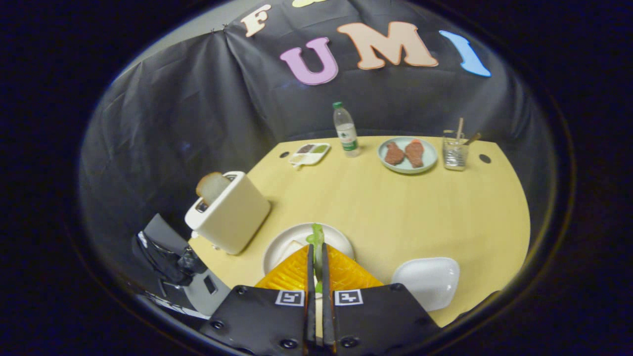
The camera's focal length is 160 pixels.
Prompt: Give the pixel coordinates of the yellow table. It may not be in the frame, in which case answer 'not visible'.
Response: [395, 208]

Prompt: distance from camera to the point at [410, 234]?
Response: Around 30.1 centimetres

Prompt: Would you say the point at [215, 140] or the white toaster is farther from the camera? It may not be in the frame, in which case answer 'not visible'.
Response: The point at [215, 140]

